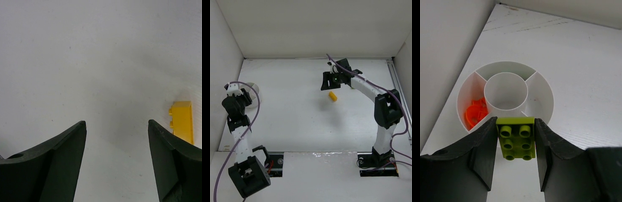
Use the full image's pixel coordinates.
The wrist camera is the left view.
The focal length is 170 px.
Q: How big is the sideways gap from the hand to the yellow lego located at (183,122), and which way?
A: Right 7.4 centimeters.
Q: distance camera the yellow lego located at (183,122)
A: Approx. 18.7 centimeters.
